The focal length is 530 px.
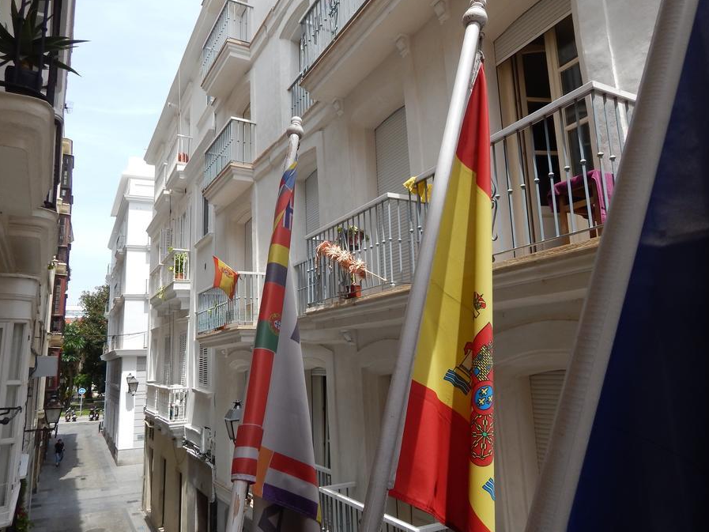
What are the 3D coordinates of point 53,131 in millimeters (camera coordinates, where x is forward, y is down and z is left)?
(4482, -1136, 2544)

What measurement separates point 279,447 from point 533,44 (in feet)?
15.3

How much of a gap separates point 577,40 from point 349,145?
13.6 ft

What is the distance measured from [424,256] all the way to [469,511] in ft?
3.40

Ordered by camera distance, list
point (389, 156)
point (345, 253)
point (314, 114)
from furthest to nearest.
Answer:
point (314, 114)
point (389, 156)
point (345, 253)

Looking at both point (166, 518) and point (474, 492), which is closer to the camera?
point (474, 492)

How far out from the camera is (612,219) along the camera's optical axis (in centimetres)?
111

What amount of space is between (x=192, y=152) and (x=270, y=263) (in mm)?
16529

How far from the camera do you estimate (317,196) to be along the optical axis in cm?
983

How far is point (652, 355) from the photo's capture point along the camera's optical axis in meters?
1.06

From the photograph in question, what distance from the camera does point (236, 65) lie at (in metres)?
12.7

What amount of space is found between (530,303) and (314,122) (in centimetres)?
587

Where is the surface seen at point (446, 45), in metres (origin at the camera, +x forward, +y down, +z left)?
(6.17, -2.56, -1.06)

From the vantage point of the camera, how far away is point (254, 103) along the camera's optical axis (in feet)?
40.2

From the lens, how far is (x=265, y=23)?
11693 millimetres

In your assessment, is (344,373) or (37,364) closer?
(344,373)

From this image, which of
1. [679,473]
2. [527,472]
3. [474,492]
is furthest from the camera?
[527,472]

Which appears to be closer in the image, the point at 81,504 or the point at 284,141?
the point at 284,141

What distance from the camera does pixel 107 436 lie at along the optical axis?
37.1 meters

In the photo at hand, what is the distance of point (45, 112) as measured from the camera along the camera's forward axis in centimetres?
406

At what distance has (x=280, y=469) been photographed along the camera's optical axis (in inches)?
117

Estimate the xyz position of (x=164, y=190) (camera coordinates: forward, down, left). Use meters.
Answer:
(20.37, -2.91, 7.30)

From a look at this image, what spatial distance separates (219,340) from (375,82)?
6174 millimetres
